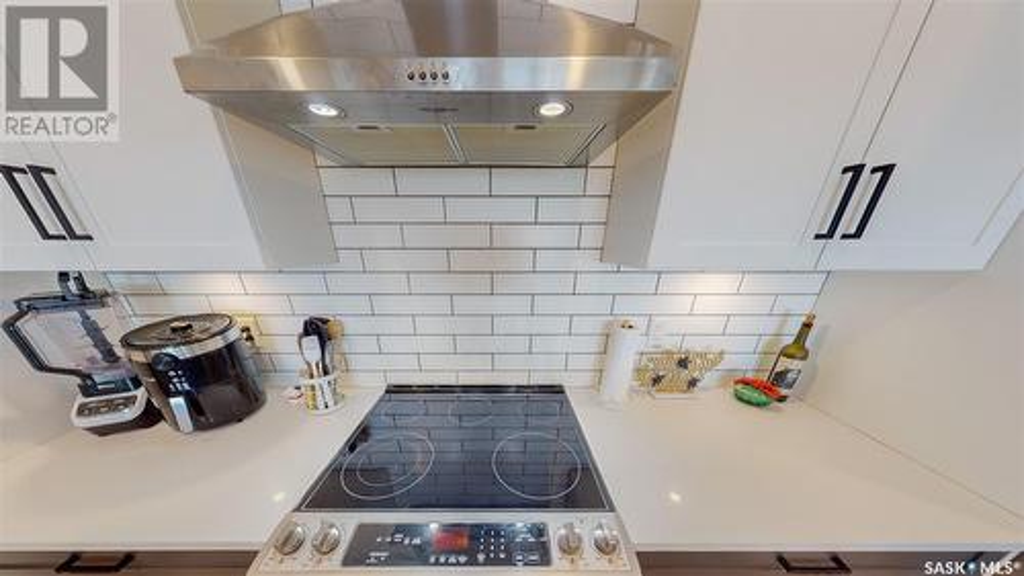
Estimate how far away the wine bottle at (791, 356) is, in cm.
105.8
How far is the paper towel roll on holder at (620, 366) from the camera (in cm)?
105.4
